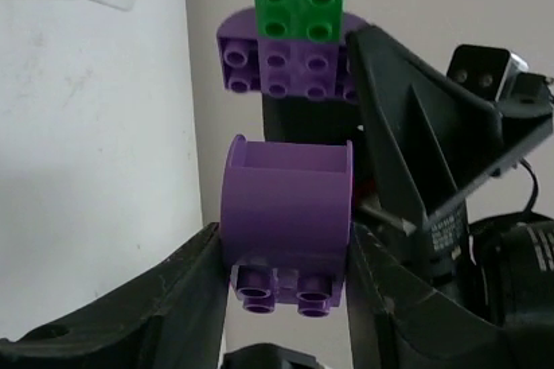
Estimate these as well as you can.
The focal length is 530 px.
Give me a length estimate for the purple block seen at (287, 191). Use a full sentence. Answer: At full length, the purple block seen at (287, 191) measures close to 4.6 cm.
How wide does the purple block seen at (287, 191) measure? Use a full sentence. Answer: The real-world width of the purple block seen at (287, 191) is close to 3.2 cm.
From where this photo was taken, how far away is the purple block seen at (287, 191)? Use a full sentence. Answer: The distance between the camera and the purple block seen at (287, 191) comes out to 13.4 cm.
